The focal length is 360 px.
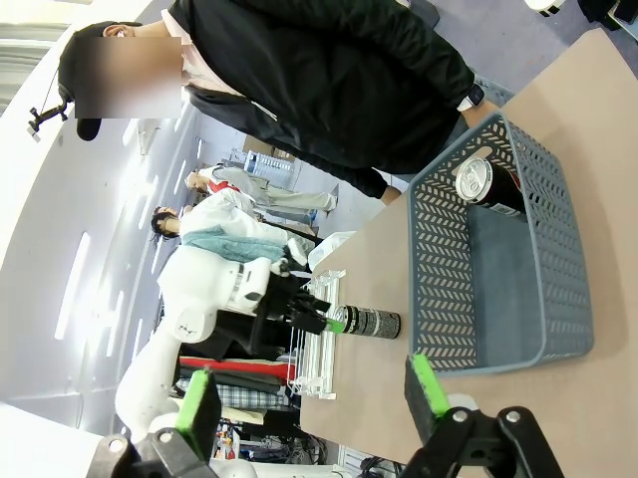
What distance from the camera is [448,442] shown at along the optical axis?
8.4 centimetres

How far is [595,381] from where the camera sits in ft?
1.088

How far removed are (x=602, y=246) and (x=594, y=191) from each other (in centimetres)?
8.2

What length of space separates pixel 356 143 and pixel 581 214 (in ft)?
1.669

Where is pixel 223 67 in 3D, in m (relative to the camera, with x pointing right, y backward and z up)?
(-0.187, -0.677, 0.382)

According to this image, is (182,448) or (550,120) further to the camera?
(550,120)

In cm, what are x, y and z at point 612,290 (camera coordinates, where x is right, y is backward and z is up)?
(37.2, -34.1, -5.0)

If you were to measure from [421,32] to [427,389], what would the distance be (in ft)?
2.339

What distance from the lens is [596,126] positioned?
15.43 inches

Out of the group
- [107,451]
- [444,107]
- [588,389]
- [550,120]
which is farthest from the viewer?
[444,107]

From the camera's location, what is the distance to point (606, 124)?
0.370 m

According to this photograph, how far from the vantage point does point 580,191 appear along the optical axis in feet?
1.396

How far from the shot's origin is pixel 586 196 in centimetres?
41.2

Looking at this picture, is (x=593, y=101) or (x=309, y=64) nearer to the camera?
(x=593, y=101)

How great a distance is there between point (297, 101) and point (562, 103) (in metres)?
0.506

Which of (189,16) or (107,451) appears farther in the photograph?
(189,16)

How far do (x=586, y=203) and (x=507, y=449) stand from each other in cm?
48.1

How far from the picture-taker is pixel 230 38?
2.053 ft

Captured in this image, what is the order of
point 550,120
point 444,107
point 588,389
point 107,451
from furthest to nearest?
point 444,107 > point 550,120 > point 588,389 > point 107,451

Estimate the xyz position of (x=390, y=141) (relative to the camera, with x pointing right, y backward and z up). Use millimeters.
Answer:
(175, -797, 249)

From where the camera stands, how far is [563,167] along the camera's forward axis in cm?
46.5

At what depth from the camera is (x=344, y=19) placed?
595 millimetres

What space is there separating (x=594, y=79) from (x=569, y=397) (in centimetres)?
46.5
